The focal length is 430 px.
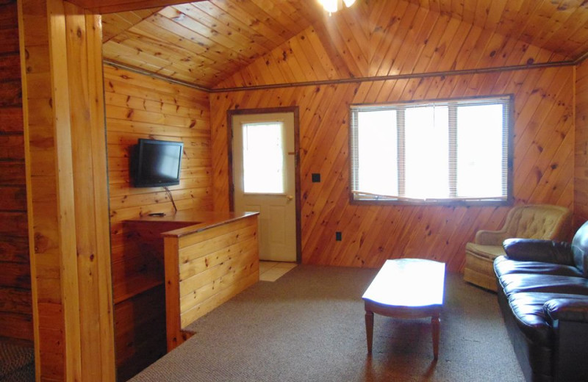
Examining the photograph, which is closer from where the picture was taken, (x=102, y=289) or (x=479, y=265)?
(x=102, y=289)

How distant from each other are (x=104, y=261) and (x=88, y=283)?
0.47ft

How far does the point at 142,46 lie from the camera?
4.13m

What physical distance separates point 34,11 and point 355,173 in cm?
397

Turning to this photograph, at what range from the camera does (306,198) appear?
5.55m

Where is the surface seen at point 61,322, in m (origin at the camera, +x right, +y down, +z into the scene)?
(-1.11, 0.63, 2.05)

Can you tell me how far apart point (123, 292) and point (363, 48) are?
3814 mm

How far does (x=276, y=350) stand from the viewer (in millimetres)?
2990

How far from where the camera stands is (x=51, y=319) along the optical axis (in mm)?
2061

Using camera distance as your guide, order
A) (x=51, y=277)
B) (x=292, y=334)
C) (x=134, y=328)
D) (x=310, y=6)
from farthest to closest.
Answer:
1. (x=310, y=6)
2. (x=134, y=328)
3. (x=292, y=334)
4. (x=51, y=277)

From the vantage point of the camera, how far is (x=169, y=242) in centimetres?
335

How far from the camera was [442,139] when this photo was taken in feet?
16.4

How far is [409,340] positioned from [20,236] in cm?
254

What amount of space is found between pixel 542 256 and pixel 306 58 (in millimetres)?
3487

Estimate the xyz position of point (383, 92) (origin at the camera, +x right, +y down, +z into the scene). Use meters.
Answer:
(1.08, -1.19, 5.17)

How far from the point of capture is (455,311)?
3.69 m

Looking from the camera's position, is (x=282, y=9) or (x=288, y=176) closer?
(x=282, y=9)

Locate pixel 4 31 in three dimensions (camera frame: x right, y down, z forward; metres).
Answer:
(-1.42, -0.78, 2.09)

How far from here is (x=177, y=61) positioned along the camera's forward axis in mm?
4703

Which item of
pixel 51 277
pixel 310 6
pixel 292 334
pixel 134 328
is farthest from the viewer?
pixel 310 6

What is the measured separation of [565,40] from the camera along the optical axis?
4.09m

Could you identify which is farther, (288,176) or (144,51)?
(288,176)

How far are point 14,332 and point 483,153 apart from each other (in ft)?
15.2
